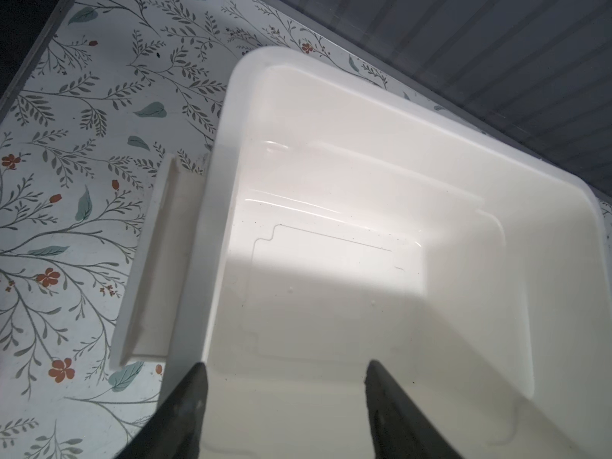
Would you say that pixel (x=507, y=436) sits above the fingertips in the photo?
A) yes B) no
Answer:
B) no
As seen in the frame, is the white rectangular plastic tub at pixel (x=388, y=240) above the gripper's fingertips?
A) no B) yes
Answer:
B) yes
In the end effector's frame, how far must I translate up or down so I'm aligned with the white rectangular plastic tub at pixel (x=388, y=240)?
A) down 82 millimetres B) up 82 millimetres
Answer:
A) down 82 millimetres
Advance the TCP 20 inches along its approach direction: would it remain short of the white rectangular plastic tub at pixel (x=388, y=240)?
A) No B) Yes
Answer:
A) No
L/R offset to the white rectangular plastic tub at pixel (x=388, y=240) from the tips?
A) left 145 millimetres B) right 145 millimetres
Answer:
B) right 145 millimetres
